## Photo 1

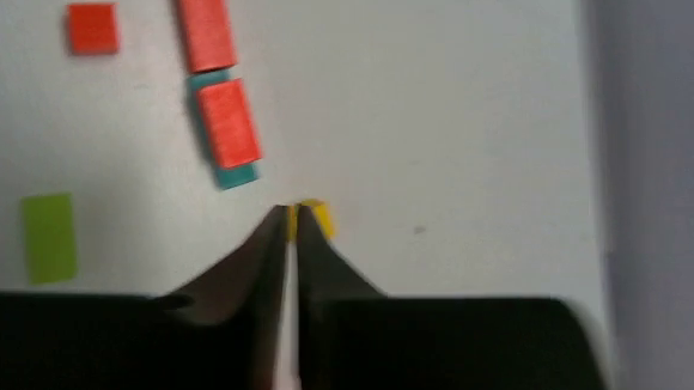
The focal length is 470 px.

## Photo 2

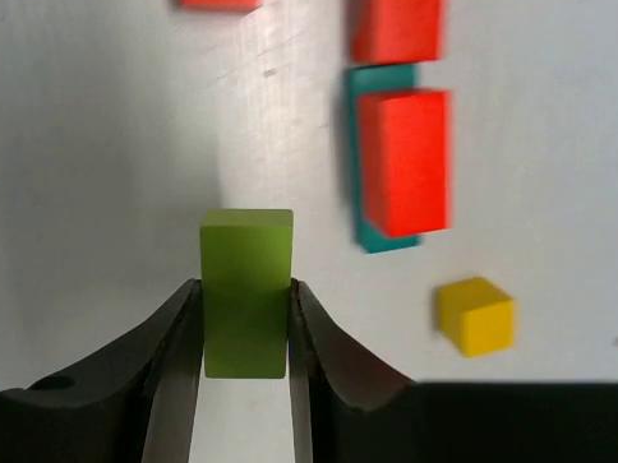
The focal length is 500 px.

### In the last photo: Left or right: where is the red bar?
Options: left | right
right

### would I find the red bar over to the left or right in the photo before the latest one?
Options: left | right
left

